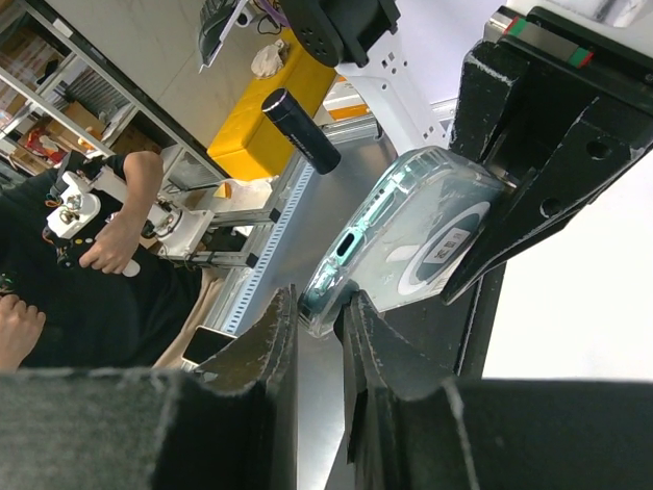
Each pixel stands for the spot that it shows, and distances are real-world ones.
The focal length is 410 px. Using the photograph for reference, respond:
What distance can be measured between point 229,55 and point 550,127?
9.349 ft

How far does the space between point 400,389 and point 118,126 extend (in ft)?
8.785

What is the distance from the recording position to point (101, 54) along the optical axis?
86.36 inches

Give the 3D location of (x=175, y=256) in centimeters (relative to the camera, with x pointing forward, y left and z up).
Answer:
(105.7, 39.4, -3.0)

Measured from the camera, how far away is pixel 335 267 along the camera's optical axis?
131 mm

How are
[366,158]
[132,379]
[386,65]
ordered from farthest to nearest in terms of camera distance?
[366,158] > [386,65] > [132,379]

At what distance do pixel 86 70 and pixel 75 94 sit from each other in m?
0.178

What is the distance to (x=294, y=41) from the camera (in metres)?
2.692

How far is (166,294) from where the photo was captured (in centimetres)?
96.5

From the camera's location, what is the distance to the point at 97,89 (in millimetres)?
2475

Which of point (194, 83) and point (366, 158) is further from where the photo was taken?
point (194, 83)

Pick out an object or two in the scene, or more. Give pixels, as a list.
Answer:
- case [415, 238]

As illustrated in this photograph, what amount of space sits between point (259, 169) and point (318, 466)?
2127 millimetres

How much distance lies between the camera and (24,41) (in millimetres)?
2051

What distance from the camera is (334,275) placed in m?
0.131

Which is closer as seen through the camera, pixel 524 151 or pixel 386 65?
pixel 524 151

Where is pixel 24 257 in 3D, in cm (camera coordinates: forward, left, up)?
(75.4, 56.6, -2.3)

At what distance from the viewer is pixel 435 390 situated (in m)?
0.041
